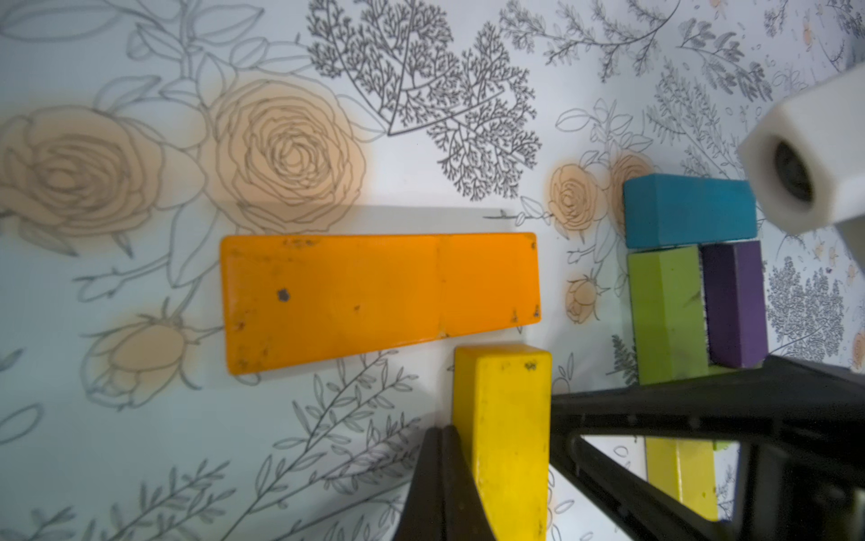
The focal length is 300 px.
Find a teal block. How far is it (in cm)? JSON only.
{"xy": [677, 209], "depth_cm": 13.2}
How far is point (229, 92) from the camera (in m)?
0.076
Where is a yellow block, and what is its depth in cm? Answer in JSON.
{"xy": [503, 374], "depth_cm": 8.9}
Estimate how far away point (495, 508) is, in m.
0.088
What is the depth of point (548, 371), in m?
0.095
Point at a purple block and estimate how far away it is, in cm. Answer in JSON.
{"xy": [731, 262], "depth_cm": 15.5}
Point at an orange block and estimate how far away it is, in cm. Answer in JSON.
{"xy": [320, 297], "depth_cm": 7.2}
